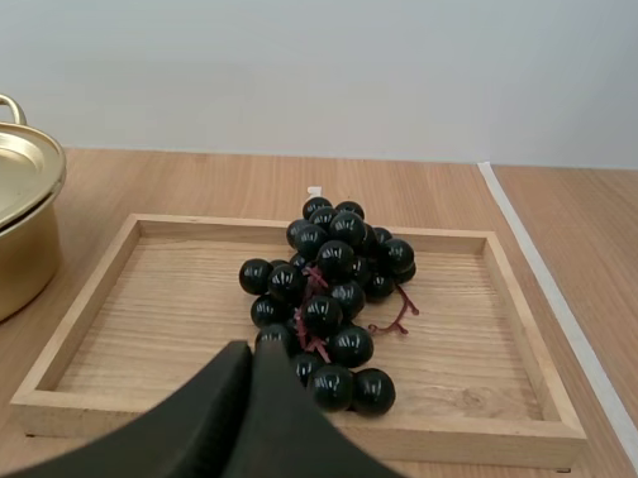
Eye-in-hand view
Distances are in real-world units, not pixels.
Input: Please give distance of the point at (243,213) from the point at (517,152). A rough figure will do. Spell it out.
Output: Twenty-seven centimetres.
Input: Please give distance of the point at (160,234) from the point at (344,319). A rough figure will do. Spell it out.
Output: Sixteen centimetres.
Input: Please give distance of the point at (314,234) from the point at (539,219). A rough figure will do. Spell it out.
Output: Twenty-two centimetres.
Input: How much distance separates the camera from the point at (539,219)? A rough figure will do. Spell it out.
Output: Forty centimetres.
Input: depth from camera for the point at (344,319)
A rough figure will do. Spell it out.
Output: Twenty-six centimetres.
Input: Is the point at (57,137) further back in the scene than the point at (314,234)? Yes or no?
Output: Yes.
